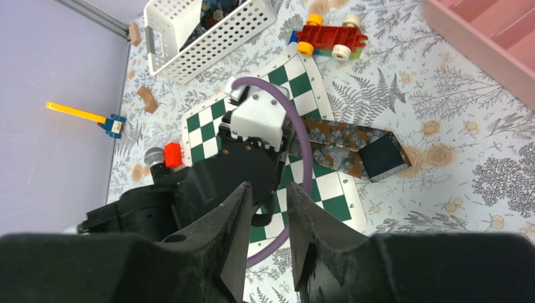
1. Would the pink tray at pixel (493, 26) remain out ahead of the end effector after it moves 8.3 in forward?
Yes.
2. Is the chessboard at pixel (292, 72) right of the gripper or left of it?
right
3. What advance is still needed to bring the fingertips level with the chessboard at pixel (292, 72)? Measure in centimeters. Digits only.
35.0
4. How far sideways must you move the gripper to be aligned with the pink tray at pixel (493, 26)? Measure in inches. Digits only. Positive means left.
-11.3
